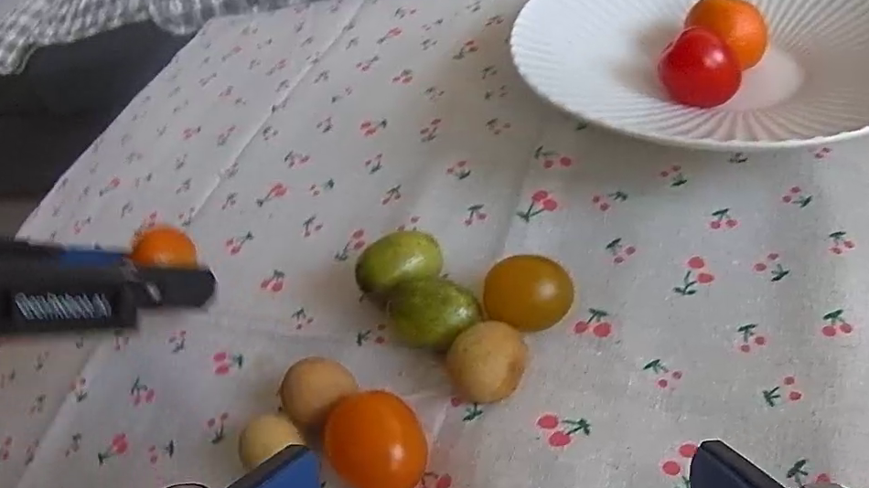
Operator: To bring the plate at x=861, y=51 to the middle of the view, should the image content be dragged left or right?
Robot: left
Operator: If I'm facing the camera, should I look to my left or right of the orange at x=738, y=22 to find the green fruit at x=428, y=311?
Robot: right
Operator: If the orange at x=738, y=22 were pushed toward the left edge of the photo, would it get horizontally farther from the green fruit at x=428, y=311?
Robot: no
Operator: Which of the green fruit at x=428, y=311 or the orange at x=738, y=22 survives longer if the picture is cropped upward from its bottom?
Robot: the orange
